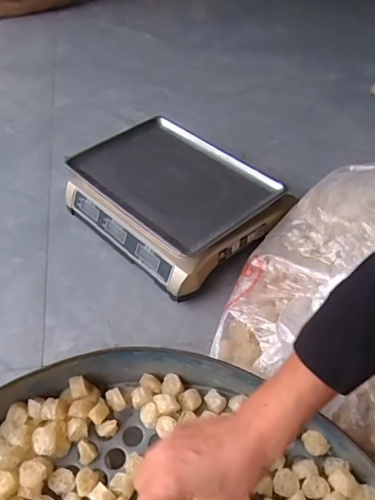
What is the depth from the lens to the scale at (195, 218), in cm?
80.2
